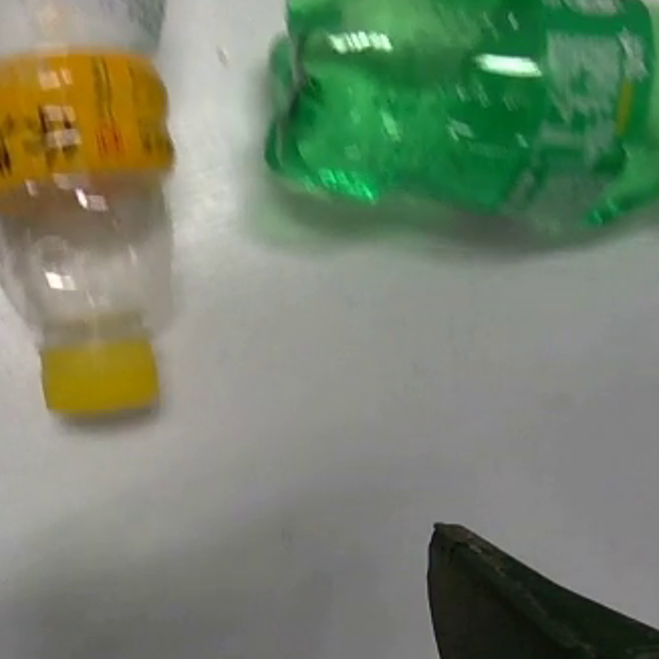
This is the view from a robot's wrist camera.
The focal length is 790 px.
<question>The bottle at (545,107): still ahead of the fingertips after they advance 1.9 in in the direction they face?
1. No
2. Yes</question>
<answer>2</answer>
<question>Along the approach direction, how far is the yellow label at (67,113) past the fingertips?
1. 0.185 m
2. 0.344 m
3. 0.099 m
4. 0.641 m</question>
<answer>3</answer>
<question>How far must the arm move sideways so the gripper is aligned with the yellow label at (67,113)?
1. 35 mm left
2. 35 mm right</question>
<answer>1</answer>
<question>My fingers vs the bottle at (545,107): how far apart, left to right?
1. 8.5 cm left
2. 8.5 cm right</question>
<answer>2</answer>
